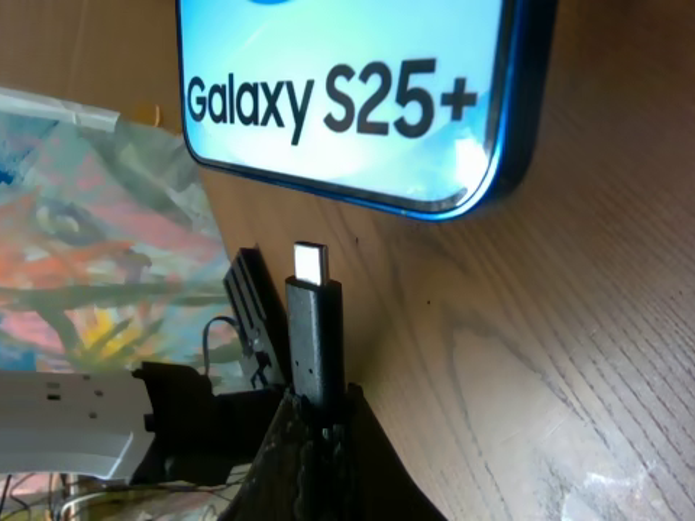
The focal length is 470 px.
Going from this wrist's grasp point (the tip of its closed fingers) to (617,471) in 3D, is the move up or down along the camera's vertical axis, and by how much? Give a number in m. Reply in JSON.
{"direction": "down", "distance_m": 0.071}

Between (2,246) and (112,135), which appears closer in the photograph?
(112,135)

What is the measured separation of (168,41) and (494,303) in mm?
626

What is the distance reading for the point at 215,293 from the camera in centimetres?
114.7

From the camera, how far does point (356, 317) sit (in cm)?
40.5

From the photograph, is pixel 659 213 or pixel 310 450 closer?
pixel 310 450

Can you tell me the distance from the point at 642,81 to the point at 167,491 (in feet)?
1.31

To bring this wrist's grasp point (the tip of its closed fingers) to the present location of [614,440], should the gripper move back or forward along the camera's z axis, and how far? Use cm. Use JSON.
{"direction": "forward", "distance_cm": 15.3}

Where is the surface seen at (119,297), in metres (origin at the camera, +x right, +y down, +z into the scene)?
(-0.519, 0.084, 1.029)

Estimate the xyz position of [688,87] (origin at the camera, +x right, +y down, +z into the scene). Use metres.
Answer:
(0.161, -0.082, 0.233)

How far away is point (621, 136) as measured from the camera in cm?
25.4

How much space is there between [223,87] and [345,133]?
32 millimetres

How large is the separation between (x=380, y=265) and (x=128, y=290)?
0.82m

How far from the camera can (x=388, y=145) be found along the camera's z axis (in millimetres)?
58

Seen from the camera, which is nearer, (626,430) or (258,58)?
(258,58)

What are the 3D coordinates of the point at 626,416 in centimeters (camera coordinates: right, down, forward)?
(13.8, 7.8, 24.5)

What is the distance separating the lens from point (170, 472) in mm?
329

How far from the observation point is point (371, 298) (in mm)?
392

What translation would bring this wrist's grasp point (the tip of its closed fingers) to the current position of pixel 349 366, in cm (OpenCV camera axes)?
(0.9, 5.8, 31.4)

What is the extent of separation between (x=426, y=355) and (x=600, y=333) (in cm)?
12.0

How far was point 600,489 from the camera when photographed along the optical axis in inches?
9.89

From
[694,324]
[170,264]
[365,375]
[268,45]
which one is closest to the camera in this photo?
[268,45]

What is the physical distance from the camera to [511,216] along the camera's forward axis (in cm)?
29.9

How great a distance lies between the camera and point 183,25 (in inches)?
3.43

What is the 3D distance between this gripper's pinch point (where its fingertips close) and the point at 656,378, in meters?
0.21

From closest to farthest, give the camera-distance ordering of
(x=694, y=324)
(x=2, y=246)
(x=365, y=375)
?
(x=694, y=324) → (x=365, y=375) → (x=2, y=246)

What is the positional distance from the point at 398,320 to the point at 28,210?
749 mm
